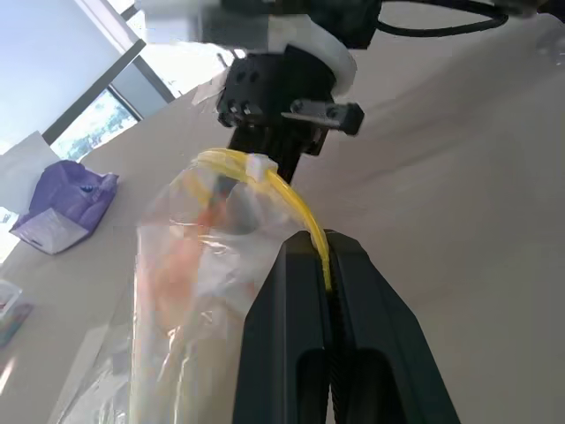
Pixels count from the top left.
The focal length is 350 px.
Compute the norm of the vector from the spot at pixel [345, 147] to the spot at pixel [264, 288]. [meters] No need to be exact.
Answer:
0.20 m
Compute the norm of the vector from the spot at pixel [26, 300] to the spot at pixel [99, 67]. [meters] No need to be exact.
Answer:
0.91 m
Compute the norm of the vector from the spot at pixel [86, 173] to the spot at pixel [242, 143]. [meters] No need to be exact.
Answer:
0.39 m
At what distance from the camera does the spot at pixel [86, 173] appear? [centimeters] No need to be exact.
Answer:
48 cm
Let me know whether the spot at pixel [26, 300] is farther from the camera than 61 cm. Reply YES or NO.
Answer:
NO
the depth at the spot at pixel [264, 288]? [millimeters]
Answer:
71 mm
